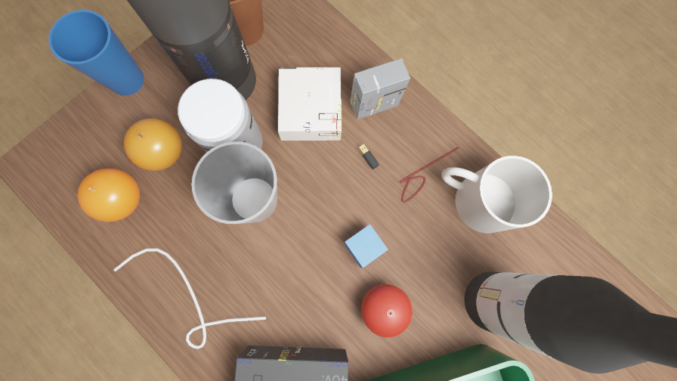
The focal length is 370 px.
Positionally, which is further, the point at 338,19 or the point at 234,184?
the point at 338,19

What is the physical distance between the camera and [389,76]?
454 millimetres

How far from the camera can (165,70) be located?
0.535 m

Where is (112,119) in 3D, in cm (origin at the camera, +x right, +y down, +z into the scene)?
(-31.5, -9.9, 51.8)

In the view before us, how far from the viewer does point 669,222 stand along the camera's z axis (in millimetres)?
1202

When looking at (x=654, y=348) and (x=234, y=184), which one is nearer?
(x=654, y=348)

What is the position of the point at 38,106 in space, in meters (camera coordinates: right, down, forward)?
(-0.974, -0.271, 1.209)

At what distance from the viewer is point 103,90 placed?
526mm

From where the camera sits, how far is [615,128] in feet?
4.133

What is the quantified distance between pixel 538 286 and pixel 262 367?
29.2cm

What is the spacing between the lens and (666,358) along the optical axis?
22.5 cm

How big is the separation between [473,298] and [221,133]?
1.164ft

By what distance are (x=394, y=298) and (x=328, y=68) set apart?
1.011 feet

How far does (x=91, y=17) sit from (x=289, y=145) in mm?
277

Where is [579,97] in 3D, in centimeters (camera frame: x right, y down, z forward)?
(83.0, -32.1, 127.8)

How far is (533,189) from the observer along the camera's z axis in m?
0.462

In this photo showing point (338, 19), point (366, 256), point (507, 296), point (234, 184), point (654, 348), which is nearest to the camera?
point (654, 348)

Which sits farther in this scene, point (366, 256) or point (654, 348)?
point (366, 256)

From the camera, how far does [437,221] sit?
19.91 inches

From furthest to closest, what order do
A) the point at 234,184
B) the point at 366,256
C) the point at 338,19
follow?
the point at 338,19
the point at 234,184
the point at 366,256

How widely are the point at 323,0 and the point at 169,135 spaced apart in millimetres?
307

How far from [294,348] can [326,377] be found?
6.9 cm

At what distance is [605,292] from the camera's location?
0.285 m
